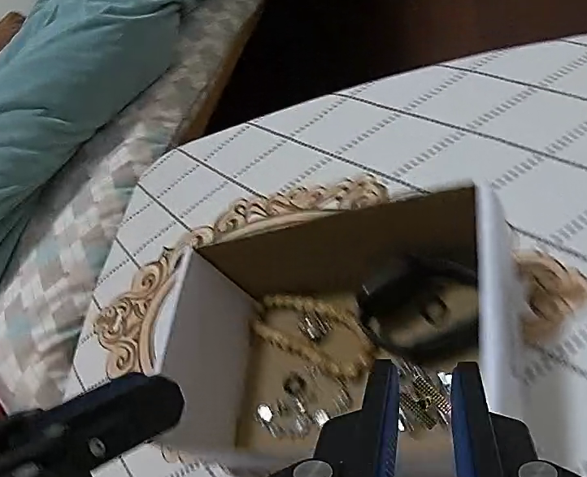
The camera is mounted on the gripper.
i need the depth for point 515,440 0.076m
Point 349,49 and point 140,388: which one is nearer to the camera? point 140,388
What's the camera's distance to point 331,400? 0.271m
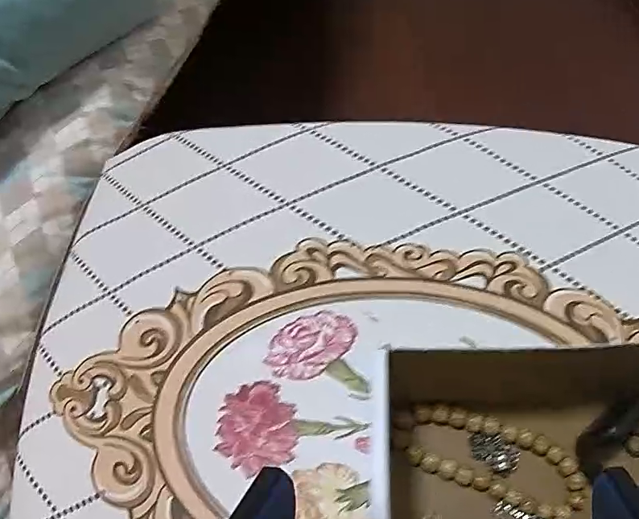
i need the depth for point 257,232 0.303m
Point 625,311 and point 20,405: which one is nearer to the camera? point 625,311
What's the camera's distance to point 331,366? 0.249m
